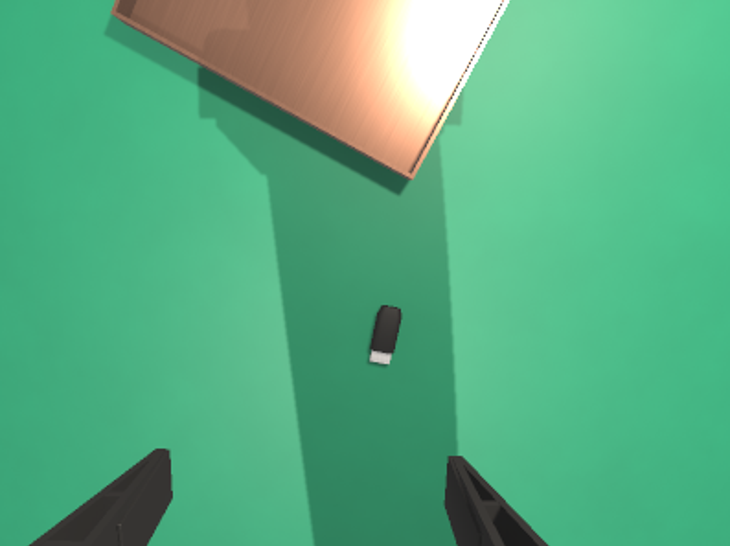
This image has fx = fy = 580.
In this photo, of the surface at (144, 541) and the surface at (433, 289), the more distant one is the surface at (433, 289).
A string stretched from the plug at (385, 333) to the surface at (684, 405) would measure 9.3 inches.
In camera coordinates, the plug at (385, 333) has a depth of 16.8 inches.
